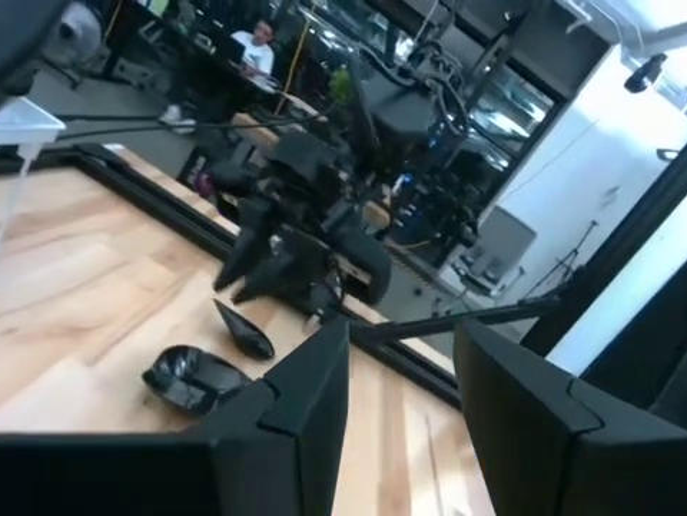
The distance between the camera and the point at (504, 152) comes out to 3.62 metres.
Looking through the camera, the point at (580, 346) is about 3.29 metres away.
The photo places the point at (639, 316) at a depth of 2.50 metres.
The estimated distance from the point at (59, 359) to the point at (118, 45) is 4.60 metres.
The distance between the camera and the point at (59, 359) comes out to 0.39 metres.
The camera depth at the point at (118, 45) is 4.16 metres.
